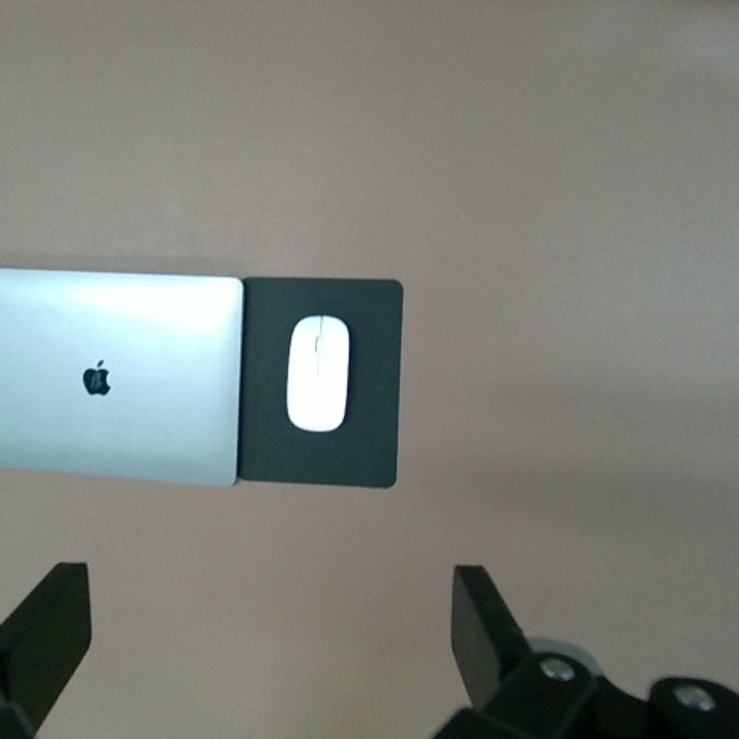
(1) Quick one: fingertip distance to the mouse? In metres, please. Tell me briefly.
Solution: The fingertips are 0.450 meters from the mouse.
